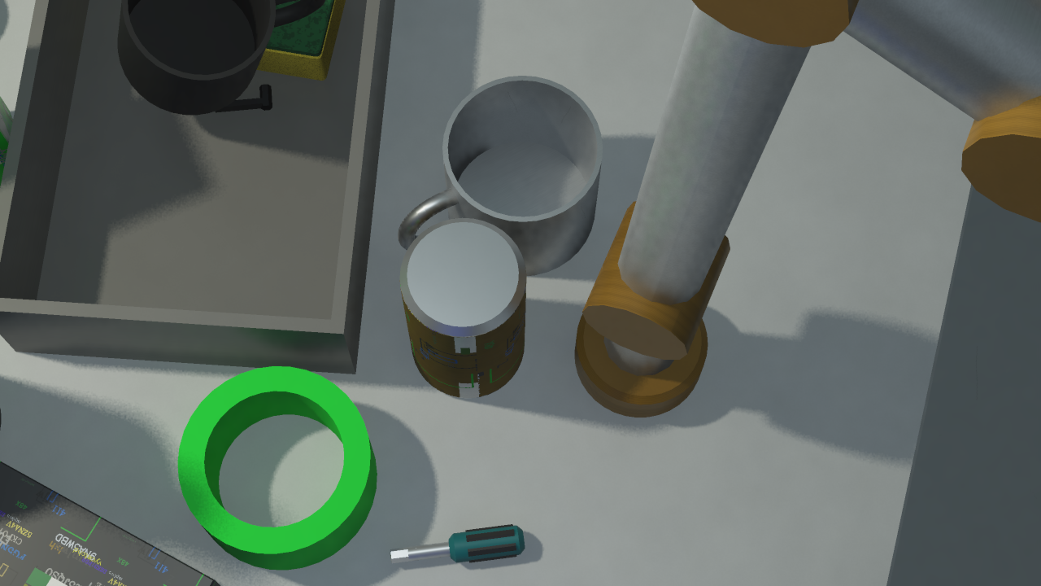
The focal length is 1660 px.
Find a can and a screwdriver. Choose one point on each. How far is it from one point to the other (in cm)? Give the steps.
Can: pixel (465, 306), depth ≈ 85.3 cm
Screwdriver: pixel (468, 546), depth ≈ 91.7 cm
Difference in the image plane ≈ 13.3 cm
Depth difference = 91.7 − 85.3 = 6.4 cm
Distance = √(difference in the image plane² + depth difference²) = √(13.3² + 6.4²) = 14.8 cm
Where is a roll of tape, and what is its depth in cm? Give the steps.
Position in the image: (248, 409)
Edges: (232, 377), (323, 559)
Span in pixels = √((323 − 232)² + (559 − 377)²) = 203 px
Actual span ≈ 11.2 cm
Depth = focal length × actual span / span in pixels = 1660 × 11.2 / 203 = 91.6 cm
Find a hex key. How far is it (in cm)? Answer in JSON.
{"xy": [252, 102], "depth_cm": 101.6}
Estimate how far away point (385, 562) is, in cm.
93.1
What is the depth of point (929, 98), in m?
1.030
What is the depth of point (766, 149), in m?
1.018
